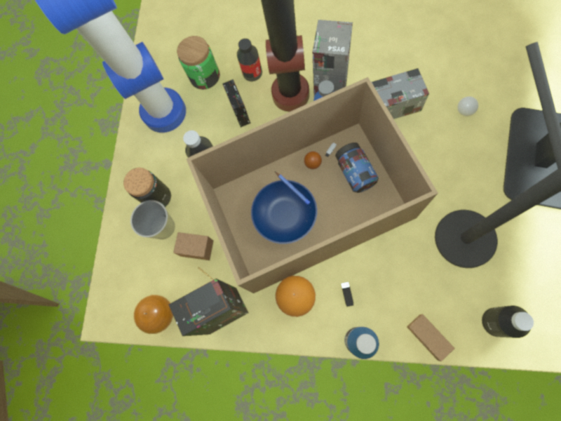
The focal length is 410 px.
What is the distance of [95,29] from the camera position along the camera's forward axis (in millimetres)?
641

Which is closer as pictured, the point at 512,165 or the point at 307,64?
the point at 512,165

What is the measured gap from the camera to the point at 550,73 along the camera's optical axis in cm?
92.9

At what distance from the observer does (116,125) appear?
1817 millimetres

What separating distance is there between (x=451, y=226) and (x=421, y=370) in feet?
2.61

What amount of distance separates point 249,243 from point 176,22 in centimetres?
62.9

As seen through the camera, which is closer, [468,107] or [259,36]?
[468,107]

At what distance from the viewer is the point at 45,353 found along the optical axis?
5.147 feet

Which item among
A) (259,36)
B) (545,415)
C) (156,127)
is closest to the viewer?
(156,127)

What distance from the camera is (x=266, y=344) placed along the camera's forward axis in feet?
2.71

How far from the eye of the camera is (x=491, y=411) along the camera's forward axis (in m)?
1.37

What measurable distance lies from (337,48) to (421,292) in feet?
1.66

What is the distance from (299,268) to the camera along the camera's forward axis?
0.81 meters

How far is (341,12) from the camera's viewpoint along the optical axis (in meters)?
1.03

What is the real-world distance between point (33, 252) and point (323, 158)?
1387 millimetres

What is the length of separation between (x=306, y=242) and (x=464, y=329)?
353 millimetres

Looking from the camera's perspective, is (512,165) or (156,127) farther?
(156,127)

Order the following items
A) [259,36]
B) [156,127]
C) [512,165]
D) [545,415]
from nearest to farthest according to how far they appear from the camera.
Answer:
[512,165], [156,127], [259,36], [545,415]

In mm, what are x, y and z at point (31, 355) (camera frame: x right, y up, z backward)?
(-956, -557, -1572)

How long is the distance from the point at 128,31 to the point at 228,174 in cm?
145.3

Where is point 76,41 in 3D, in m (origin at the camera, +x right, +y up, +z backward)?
(-0.981, 0.816, -1.968)

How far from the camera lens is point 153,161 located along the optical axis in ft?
3.17

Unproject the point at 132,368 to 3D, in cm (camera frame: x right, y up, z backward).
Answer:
(-55.2, -58.9, -152.2)
